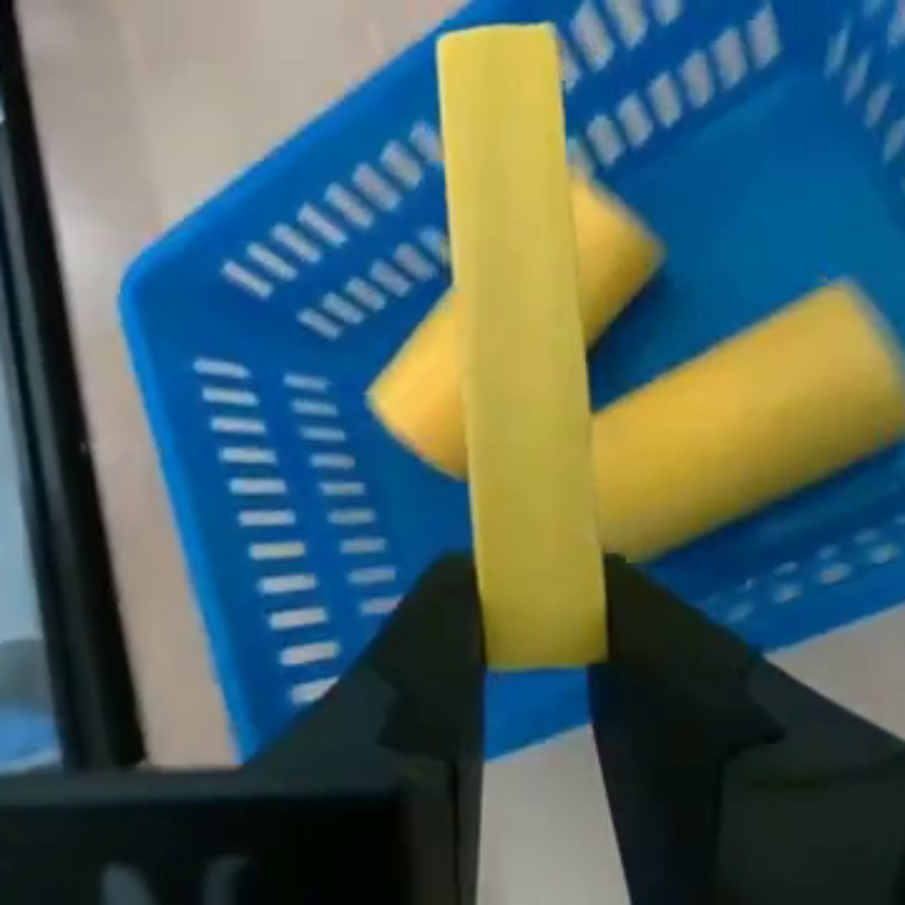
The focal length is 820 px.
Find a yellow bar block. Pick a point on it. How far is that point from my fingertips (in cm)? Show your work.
Where the fingertips would meet: pixel (546, 592), depth ~ 10.9 cm
Yellow bar block: pixel (524, 368), depth ~ 8.9 cm
Forward = object depth - fingertip depth = 8.9 - 10.9 = -2.0 cm
Right of the fingertips ~ -0.4 cm
Down from the fingertips ~ -2.8 cm
Straight-line distance = sqrt(forward**2 + right**2 + down**2) = sqrt((-2.0)**2 + (-0.4)**2 + (-2.8)**2) = 3.5 cm
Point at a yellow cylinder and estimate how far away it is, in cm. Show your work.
Pixel: (793, 400)
Opposite edges: (705, 353), (778, 499)
Span in the image = sqrt((778 - 705)**2 + (499 - 353)**2) = 163 px
Real span ~ 2.8 cm
Depth = focal length * real span / span in the image = 820 * 2.8 / 163 = 14.1 cm
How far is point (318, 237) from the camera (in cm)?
16.7
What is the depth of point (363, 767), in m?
0.06
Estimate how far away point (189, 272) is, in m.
0.17
